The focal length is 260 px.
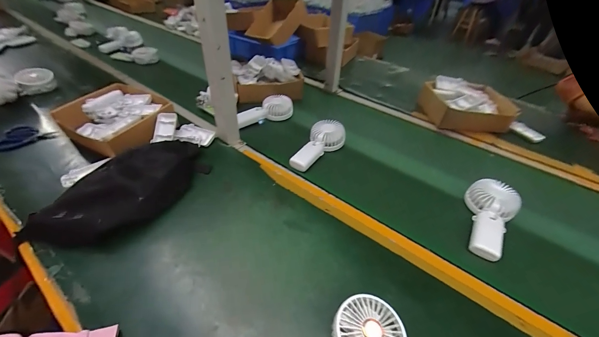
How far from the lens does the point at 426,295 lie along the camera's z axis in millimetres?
405

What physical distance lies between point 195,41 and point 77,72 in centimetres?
54.7

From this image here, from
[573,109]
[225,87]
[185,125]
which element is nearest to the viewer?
[225,87]

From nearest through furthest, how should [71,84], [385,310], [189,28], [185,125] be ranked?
[385,310]
[185,125]
[71,84]
[189,28]

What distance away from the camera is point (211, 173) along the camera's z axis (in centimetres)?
57.0

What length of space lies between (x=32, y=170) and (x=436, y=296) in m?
0.816

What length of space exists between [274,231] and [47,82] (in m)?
0.869

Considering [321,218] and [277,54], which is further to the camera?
[277,54]

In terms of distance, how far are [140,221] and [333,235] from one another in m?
0.336

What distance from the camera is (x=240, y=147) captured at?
0.639 m

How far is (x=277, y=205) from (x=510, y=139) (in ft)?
2.298

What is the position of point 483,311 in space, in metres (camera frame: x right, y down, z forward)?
(0.266, 0.207, 0.381)

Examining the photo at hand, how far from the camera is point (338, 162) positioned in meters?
0.634

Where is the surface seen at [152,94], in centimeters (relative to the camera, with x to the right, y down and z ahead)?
(-37.3, -18.8, 67.1)

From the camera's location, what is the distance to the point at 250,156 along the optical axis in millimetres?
627

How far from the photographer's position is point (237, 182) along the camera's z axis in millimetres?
547

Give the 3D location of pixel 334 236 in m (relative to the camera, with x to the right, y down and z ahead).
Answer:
(0.062, 0.120, 0.465)

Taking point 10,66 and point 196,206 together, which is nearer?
point 196,206

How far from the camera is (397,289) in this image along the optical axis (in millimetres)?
412

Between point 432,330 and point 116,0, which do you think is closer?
point 432,330

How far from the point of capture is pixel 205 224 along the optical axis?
480 mm

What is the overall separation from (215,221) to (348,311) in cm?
27.7

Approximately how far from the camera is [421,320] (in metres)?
0.379
